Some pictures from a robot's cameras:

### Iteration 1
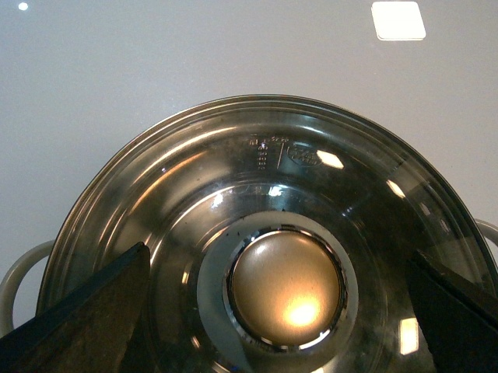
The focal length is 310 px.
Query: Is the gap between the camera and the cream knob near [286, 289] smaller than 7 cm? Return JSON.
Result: {"result": false}

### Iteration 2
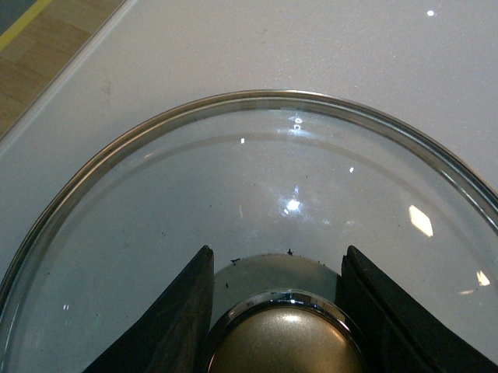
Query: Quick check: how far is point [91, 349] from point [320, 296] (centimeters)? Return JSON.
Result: {"result_cm": 11.5}
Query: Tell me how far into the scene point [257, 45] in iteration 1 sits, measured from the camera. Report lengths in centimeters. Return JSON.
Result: {"result_cm": 40.8}
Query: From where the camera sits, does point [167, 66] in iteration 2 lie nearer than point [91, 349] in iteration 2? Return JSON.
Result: {"result": false}
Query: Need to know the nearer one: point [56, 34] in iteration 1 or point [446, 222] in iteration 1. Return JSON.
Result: {"result": "point [446, 222] in iteration 1"}
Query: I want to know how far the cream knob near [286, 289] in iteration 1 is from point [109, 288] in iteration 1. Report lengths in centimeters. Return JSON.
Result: {"result_cm": 5.7}
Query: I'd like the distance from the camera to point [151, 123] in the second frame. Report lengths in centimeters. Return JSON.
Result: {"result_cm": 16.0}
